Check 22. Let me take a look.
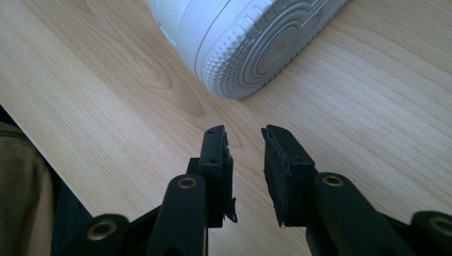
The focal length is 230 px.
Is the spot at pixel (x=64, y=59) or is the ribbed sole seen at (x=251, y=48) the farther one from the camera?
the spot at pixel (x=64, y=59)
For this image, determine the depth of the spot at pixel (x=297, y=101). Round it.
approximately 17 cm
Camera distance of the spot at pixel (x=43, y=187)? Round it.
approximately 26 cm
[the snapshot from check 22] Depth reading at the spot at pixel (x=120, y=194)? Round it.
approximately 18 cm
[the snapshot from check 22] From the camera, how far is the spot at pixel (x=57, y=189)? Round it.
approximately 27 cm
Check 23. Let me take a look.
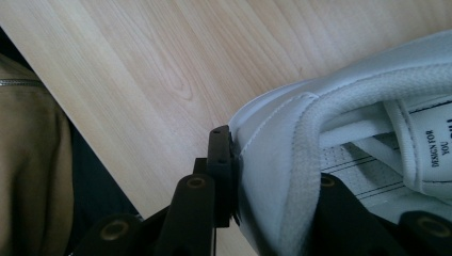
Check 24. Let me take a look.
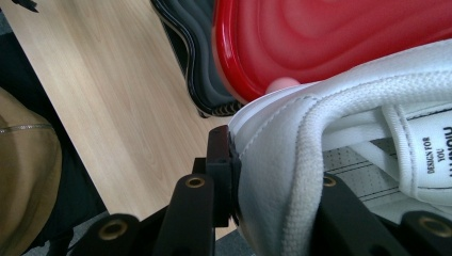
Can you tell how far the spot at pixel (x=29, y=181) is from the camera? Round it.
approximately 43 cm
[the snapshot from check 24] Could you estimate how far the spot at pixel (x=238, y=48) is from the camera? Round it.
approximately 19 cm
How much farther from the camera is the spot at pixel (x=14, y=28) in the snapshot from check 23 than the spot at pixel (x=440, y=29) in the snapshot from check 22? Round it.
7 cm
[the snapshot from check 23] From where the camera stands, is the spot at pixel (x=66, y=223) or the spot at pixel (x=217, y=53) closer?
the spot at pixel (x=217, y=53)
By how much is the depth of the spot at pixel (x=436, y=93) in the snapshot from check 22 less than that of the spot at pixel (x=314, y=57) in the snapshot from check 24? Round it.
4 cm
